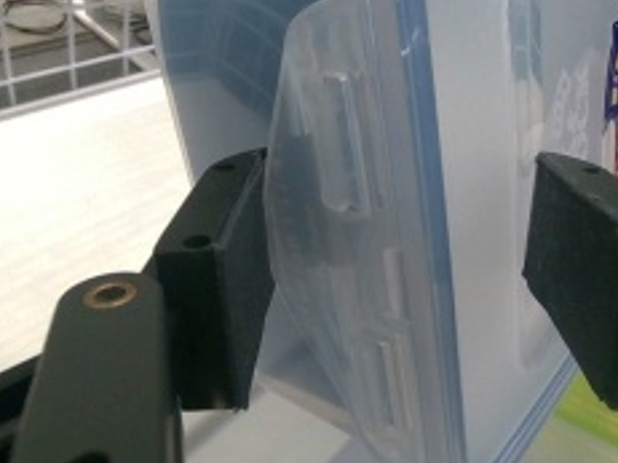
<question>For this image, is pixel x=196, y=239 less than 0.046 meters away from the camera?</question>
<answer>No</answer>
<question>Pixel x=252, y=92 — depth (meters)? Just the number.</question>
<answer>0.116</answer>
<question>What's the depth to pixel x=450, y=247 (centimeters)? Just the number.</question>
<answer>10.1</answer>
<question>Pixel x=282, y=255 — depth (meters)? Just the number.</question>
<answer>0.125</answer>
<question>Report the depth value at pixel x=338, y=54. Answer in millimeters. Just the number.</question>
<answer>93</answer>
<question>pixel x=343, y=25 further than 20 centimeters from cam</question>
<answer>No</answer>
